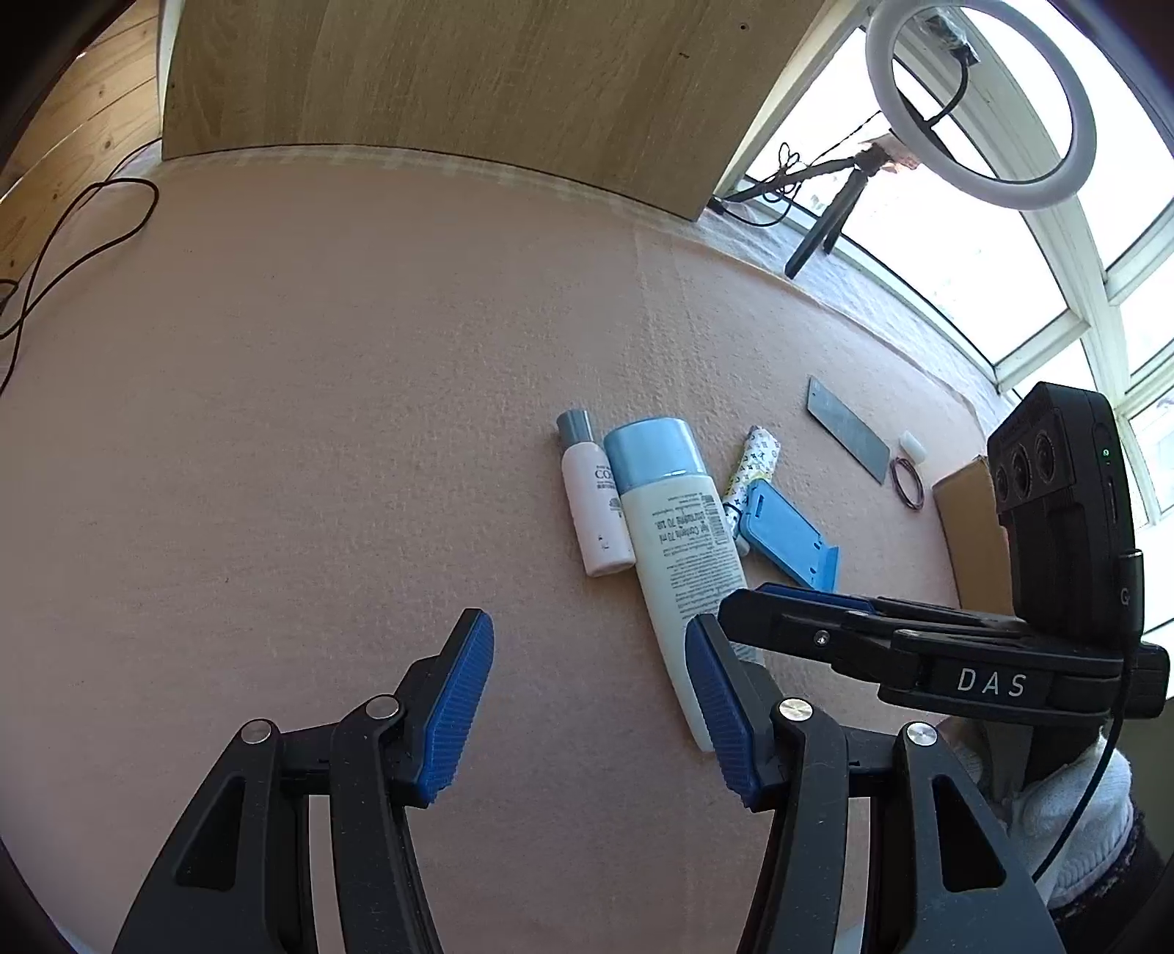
[request] Dragging the cardboard box at pixel [963, 498] to the right in the image: away from the centre or toward the centre?
[reply] away from the centre
[request] After mirroring the image top-to-bottom, is the cardboard box at pixel [963, 498] on the right or left side?
[reply] right
[request] In a selfie-style mirrored version of this photo, is the blue case at pixel [772, 525] on the left side?
[reply] yes
